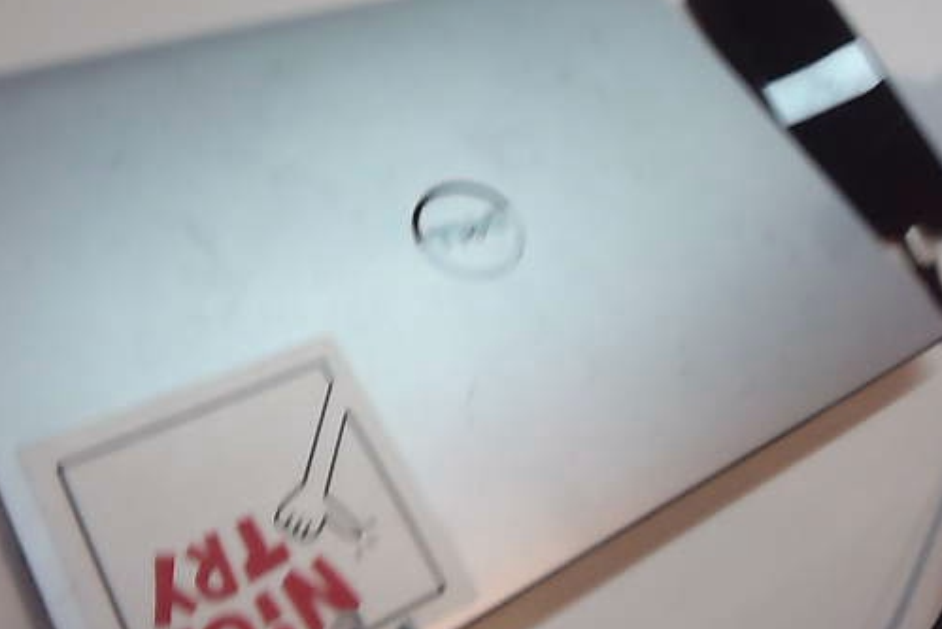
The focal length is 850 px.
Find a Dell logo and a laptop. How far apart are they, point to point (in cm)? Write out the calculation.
Dell logo: at (467, 229), depth ≈ 30.1 cm
Laptop: at (512, 203), depth ≈ 31.3 cm
Difference in the image plane ≈ 2.0 cm
Depth difference = 31.3 − 30.1 = 1.2 cm
Distance = √(difference in the image plane² + depth difference²) = √(2.0² + 1.2²) = 2.3 cm
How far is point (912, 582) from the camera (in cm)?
29.5
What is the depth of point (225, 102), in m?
0.30
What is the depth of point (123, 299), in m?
0.26
